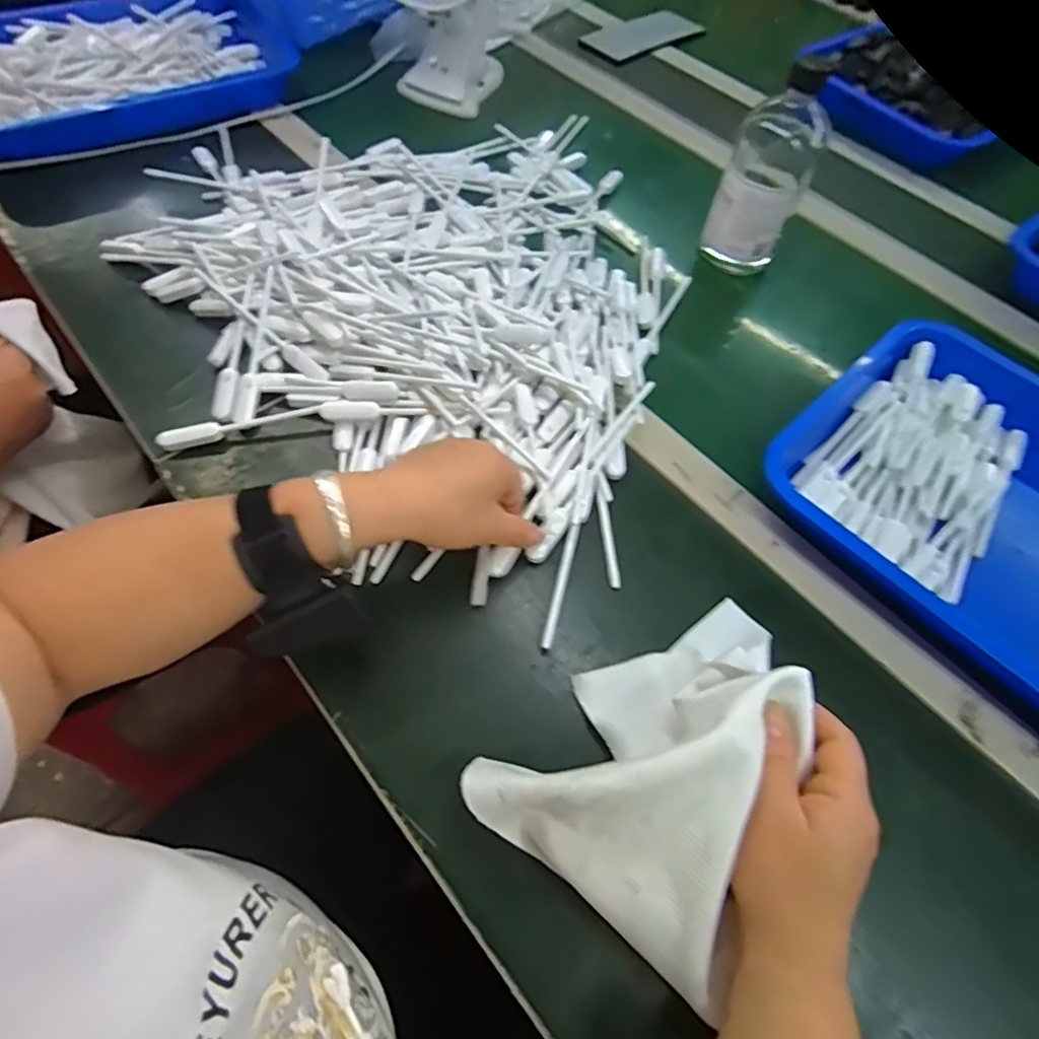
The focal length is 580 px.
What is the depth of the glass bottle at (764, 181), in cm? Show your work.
Endpoints: (813, 63), (726, 272)
Actual span ≈ 21.0 cm
Apparent span = sqrt((813 - 726)^2 + (272 - 63)^2) = 226 px
Distance = focal length * actual span / apparent span = 580 * 21.0 / 226 = 53.9 cm
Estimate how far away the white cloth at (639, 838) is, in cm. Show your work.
Endpoints: (463, 768), (725, 1003)
Actual span ≈ 19.0 cm
Apparent span = sqrt((725 - 463)^2 + (1003 - 768)^2) = 352 px
Distance = focal length * actual span / apparent span = 580 * 19.0 / 352 = 31.3 cm
